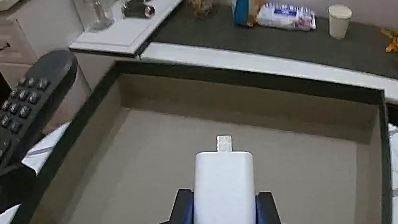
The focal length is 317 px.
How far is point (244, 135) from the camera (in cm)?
31.5
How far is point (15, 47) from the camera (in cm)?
86.9
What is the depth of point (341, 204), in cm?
25.4
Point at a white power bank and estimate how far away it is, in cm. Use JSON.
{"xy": [225, 217], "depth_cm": 10.9}
